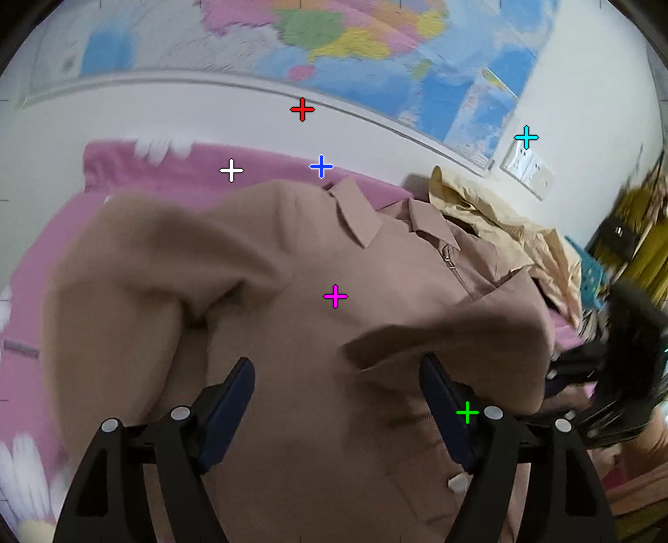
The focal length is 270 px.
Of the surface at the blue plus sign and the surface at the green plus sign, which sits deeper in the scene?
surface at the blue plus sign
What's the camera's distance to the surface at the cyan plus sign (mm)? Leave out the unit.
443
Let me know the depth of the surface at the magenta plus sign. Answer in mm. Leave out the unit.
193
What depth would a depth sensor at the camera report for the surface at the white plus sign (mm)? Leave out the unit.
352
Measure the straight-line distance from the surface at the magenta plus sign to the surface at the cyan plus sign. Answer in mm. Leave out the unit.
607
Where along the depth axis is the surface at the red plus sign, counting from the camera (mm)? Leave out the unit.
342
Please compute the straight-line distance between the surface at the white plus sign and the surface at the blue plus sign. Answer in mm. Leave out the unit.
140
